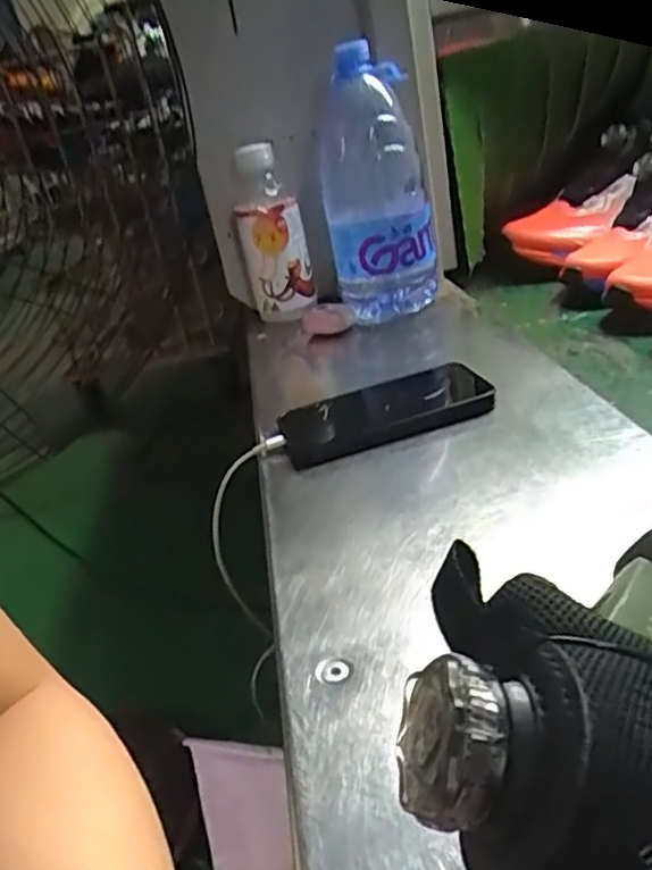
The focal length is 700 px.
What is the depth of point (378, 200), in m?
0.603
